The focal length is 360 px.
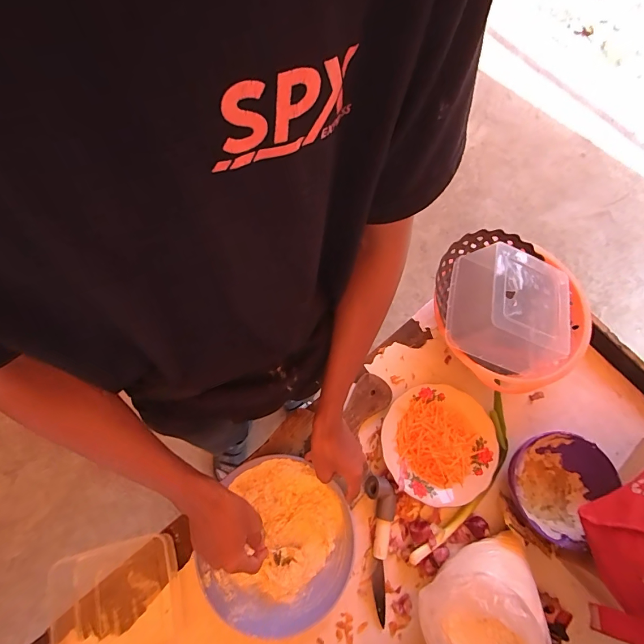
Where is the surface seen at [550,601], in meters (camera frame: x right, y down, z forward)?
(0.341, 0.416, 0.537)

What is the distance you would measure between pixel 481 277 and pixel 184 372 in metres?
0.501

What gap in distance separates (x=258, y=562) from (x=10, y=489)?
1448mm

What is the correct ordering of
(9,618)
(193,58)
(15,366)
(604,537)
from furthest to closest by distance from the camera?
(9,618), (604,537), (15,366), (193,58)

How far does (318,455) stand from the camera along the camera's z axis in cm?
47.2

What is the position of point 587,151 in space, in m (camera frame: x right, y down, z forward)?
(1.192, -0.764, 1.618)

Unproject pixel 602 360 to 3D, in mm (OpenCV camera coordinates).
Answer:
(506, 70, 648)

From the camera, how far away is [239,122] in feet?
0.538

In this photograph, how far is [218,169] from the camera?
17.8 cm

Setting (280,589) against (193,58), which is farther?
(280,589)

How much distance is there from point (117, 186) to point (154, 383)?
194 mm

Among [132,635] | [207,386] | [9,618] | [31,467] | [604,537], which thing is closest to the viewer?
[207,386]

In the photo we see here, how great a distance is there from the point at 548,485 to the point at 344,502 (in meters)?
0.334

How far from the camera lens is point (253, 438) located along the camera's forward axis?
1.251 metres

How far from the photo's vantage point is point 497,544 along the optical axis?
516 millimetres

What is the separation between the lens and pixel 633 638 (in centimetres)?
41.8

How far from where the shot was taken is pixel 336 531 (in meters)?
0.531

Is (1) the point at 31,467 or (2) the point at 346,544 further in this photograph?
(1) the point at 31,467

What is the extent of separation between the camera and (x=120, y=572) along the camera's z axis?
52.4 centimetres

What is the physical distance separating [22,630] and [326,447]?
1.409 meters

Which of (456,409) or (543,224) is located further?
(543,224)

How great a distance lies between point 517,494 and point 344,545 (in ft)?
0.851

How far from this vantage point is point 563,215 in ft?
5.263
